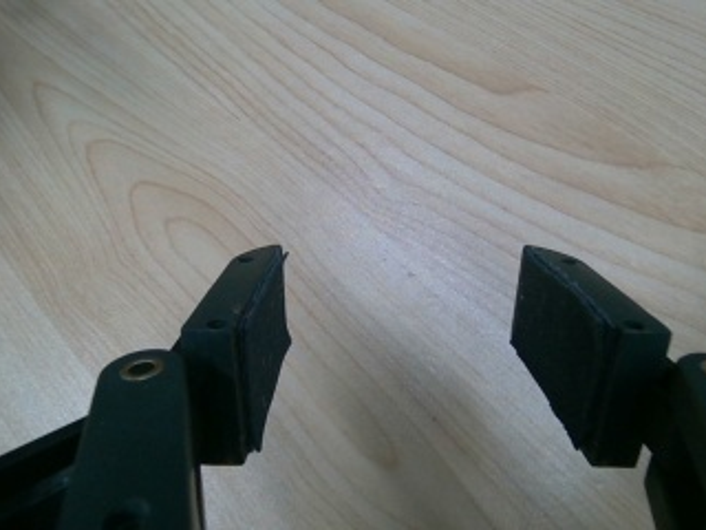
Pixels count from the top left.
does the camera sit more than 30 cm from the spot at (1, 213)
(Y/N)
N.
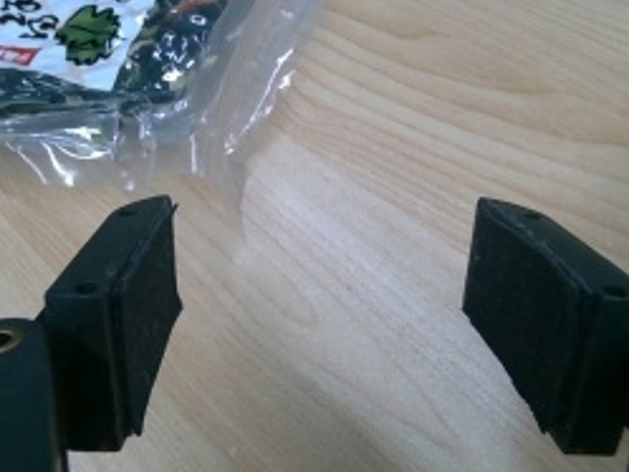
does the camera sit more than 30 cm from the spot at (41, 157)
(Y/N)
N.
